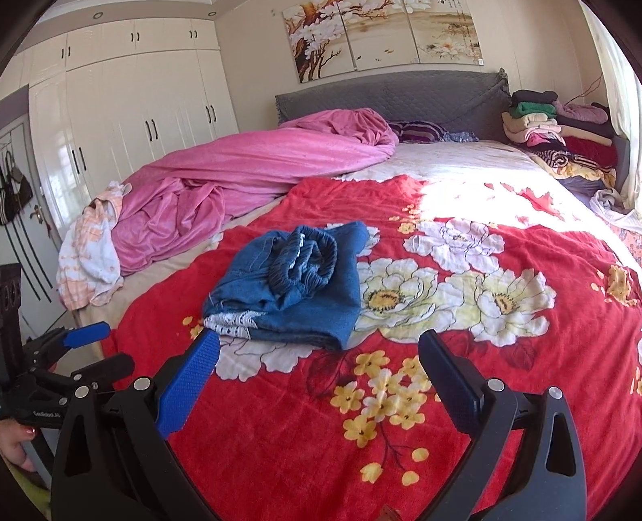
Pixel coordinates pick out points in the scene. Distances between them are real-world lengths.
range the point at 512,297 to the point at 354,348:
20.9 cm
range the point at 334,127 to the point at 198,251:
89.0 cm
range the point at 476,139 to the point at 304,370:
194.7 cm
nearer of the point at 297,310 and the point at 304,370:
The point at 304,370
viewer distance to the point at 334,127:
107.6 cm
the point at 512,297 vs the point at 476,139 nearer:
The point at 512,297
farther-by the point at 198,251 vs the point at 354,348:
32.5 cm
